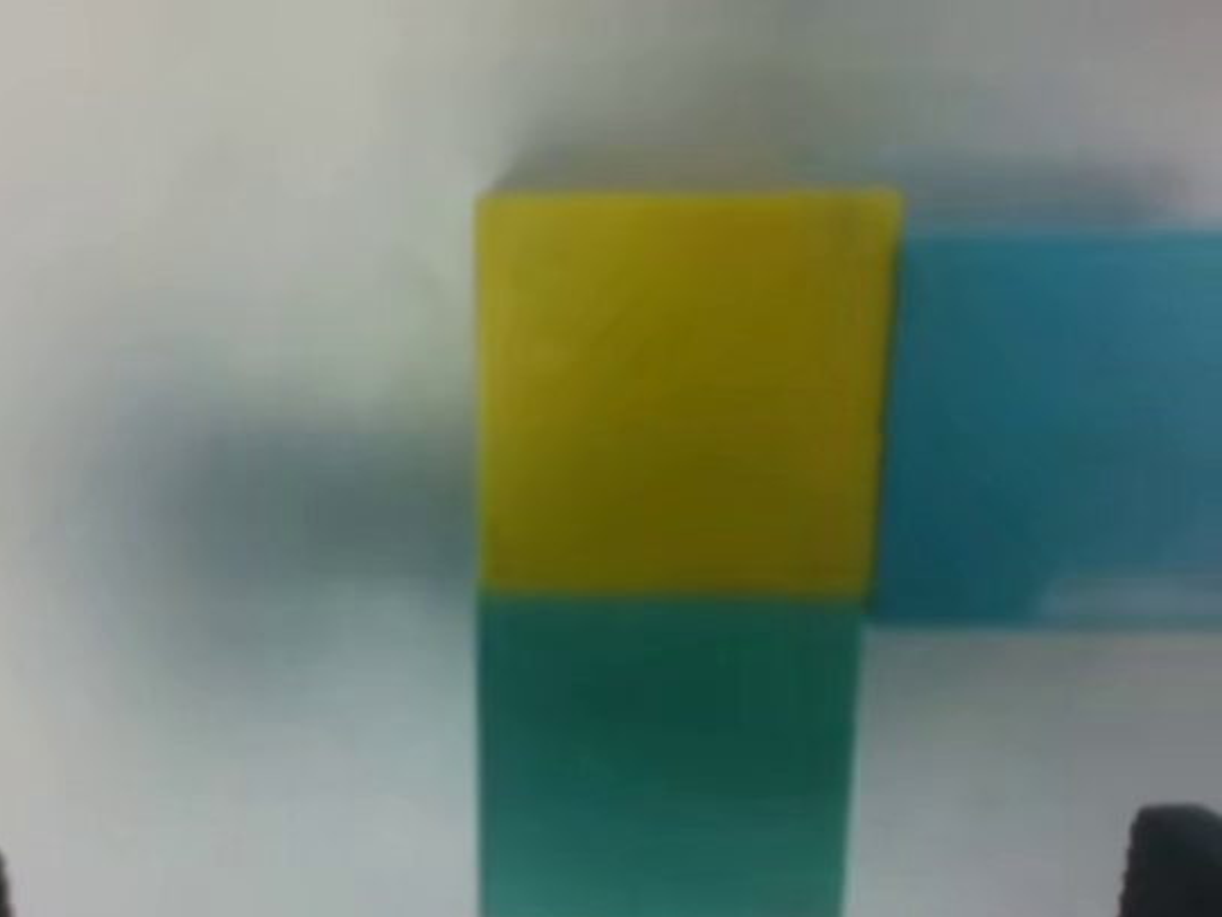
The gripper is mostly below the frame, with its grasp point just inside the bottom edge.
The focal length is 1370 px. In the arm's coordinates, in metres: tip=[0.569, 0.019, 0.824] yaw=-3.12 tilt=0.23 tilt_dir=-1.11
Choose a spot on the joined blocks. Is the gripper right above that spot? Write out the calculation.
Joined blocks: at (681, 568)
Going straight down, the gripper lands at: (542, 795)
Gap right in the picture: about 0.014 m
Gap up in the picture: about 0.025 m
Picture right, in the arm's axes = (cos(yaw), sin(yaw)) = (cos(-3.12), sin(-3.12)) = (-1.000, -0.022)
Picture up, in the arm's axes = (-sin(yaw), cos(yaw)) = (0.022, -1.000)
Move = gap right * picture right + gap up * picture up = 0.014 * (-1.000, -0.022) + 0.025 * (0.022, -1.000) = (-0.013, -0.025) m
New position = tip + move = (0.569, 0.019) + (-0.013, -0.025) = (0.556, -0.006) m
Length of the move = sqrt((-0.013)^2 + (-0.025)^2) = 0.028 m
Lined up (within 0.02 m)? 0.028 >= 0.02, so no
